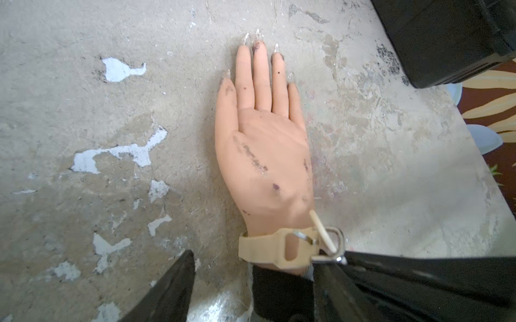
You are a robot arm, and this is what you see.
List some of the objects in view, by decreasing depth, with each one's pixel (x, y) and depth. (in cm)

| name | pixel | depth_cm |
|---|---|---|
| mannequin hand | [263, 154] | 13.0 |
| beige wrist strap | [270, 249] | 10.6 |

